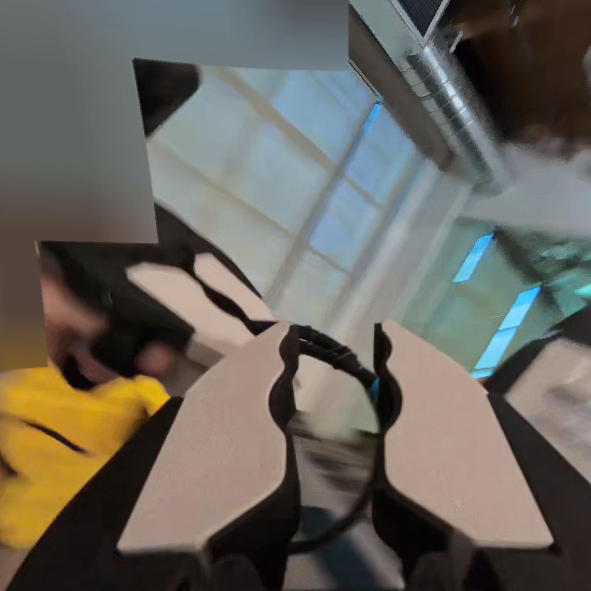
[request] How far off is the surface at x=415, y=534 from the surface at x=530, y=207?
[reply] about 3.64 m
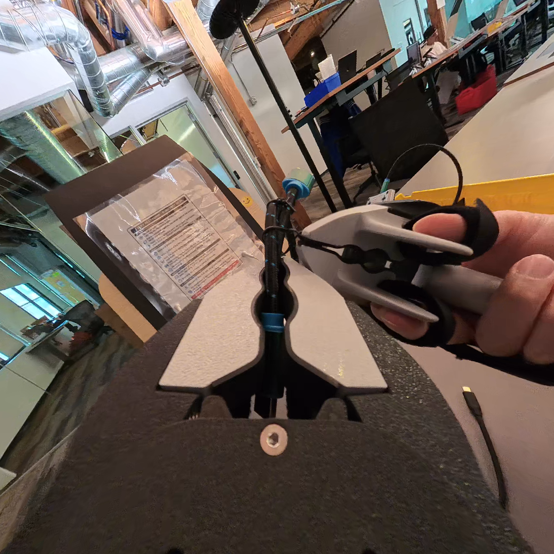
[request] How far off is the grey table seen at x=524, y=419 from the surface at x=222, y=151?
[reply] about 4.51 m
